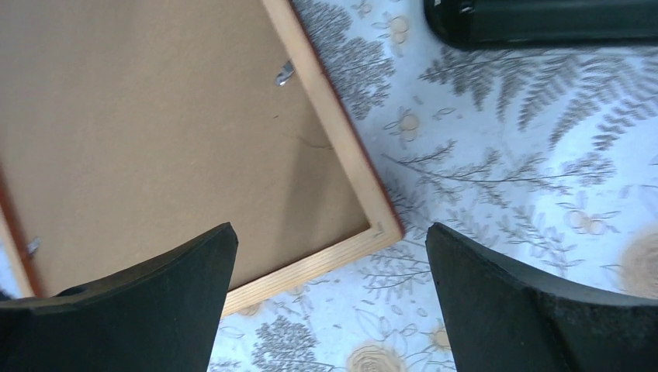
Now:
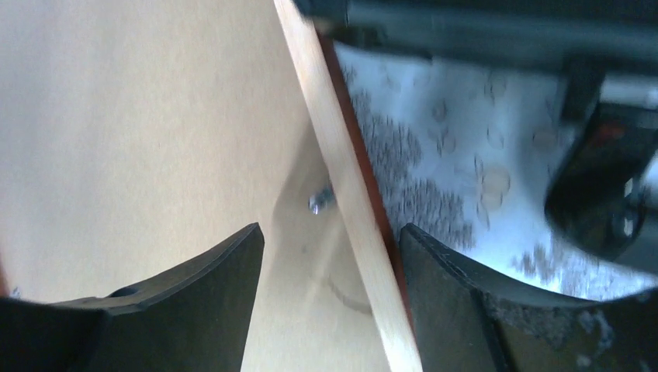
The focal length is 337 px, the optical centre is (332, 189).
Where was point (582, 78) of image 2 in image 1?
out of view
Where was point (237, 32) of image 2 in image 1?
out of view
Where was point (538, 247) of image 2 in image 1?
[434, 60]
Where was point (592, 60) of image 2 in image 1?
out of view
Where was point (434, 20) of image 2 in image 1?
out of view
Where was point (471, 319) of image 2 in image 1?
on the gripper
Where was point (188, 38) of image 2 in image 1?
out of view
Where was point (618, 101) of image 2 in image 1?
out of view
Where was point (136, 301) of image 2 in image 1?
on the gripper
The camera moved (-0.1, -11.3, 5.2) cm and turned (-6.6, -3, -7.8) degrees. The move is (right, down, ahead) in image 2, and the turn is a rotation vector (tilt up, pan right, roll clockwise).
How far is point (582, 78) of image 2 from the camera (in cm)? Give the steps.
Same point in image 1: out of view, so can't triangulate
Depth by eye ≈ 8.3 cm
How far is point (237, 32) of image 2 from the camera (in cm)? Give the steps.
Same point in image 1: out of view, so can't triangulate
Depth by eye ≈ 17.2 cm
